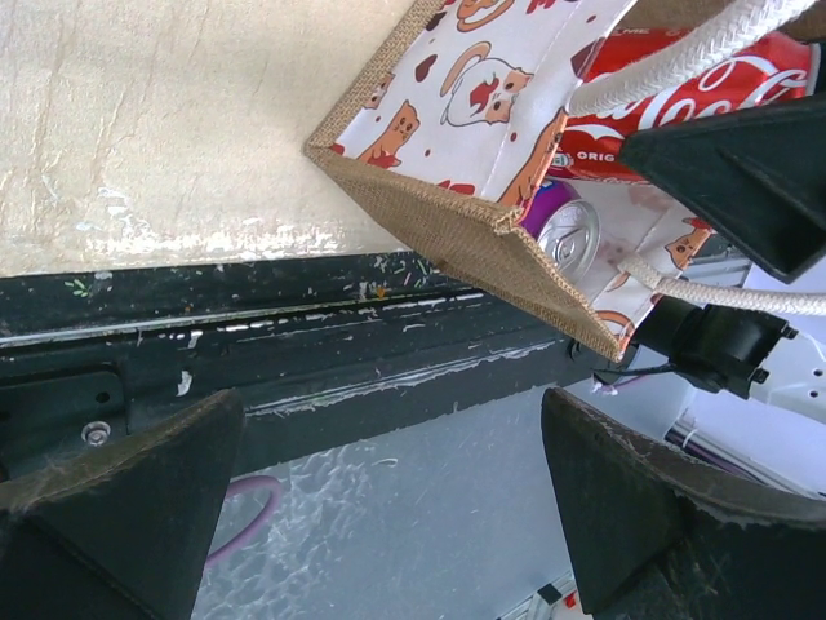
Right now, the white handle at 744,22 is 126 mm from the gripper tips.
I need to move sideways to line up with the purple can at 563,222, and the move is 82 mm right.
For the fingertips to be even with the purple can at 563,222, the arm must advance 125 mm.
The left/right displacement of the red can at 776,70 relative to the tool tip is 137 mm right.
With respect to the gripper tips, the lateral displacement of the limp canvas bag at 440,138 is 18 mm right.
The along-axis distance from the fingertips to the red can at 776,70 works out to 102 mm.
